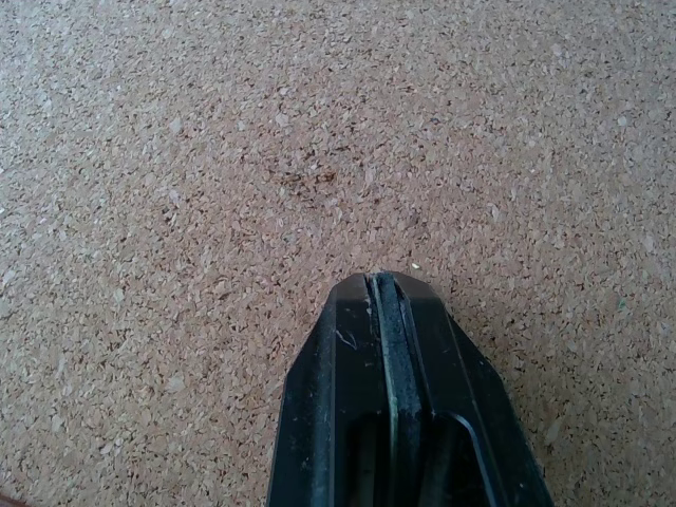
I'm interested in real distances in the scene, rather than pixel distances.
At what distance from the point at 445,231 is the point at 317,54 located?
0.233 ft

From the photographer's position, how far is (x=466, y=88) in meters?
0.12

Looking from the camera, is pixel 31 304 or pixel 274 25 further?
pixel 274 25

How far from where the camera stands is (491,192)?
111 millimetres

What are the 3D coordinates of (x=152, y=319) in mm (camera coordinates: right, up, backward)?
(-48, -17, -107)

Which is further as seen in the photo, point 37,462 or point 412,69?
point 412,69

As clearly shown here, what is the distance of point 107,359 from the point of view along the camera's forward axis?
104 mm

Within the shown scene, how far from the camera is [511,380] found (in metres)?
0.10

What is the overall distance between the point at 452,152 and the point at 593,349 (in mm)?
61

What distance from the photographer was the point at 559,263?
103 millimetres

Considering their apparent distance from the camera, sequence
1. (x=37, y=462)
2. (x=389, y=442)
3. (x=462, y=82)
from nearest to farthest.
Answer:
(x=389, y=442), (x=37, y=462), (x=462, y=82)

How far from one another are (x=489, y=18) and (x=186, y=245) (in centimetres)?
11.5

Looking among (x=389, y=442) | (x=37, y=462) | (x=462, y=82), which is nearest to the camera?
(x=389, y=442)

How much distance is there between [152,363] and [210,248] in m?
0.03

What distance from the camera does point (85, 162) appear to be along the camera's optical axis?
125 mm

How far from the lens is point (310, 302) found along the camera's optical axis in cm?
10.6

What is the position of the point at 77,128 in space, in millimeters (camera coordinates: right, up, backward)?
(-82, 40, -129)

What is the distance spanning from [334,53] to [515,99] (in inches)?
2.24

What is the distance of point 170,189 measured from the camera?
0.12 metres

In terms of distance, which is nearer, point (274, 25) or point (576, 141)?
point (576, 141)

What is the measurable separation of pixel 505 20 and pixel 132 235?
0.13 metres

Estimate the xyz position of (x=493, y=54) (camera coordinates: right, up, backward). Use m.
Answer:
(0.047, 0.061, -0.125)

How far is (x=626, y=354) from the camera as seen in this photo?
0.10 metres
